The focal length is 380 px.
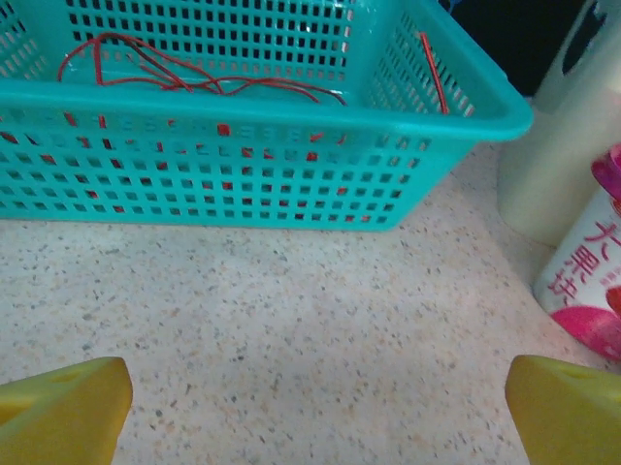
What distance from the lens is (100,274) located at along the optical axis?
211mm

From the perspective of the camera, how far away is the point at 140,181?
0.649ft

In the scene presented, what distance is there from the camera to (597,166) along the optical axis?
0.597 feet

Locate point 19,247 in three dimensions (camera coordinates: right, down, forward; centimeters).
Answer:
(-16.9, 0.6, 21.7)

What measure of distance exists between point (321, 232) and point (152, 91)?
0.140 m

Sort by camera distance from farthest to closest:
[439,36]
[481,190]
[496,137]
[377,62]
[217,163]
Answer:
[377,62], [481,190], [439,36], [217,163], [496,137]

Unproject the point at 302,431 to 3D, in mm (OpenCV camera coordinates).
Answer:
(-4, 88, 170)

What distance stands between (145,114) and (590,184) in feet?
0.821

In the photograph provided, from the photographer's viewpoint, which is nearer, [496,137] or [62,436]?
[62,436]

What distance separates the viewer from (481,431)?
0.180 metres

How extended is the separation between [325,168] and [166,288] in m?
0.110

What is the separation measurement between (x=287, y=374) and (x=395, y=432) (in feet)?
0.187

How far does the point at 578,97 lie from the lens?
220 millimetres

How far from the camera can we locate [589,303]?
205mm

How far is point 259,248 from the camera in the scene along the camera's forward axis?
24.0 cm

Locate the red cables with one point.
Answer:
(183, 83)

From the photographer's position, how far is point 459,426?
0.593 ft

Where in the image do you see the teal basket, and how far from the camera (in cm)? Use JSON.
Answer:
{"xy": [291, 114], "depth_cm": 15.2}

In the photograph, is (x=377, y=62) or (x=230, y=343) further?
(x=377, y=62)
